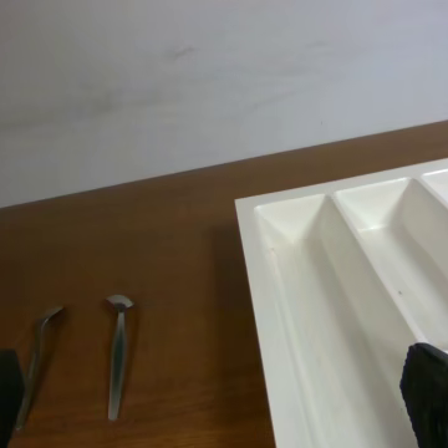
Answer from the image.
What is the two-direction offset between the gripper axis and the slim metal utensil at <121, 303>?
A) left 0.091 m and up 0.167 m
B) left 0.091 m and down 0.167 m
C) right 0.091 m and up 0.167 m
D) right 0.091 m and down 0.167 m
B
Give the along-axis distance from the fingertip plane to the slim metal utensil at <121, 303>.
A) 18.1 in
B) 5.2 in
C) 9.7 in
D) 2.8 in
C
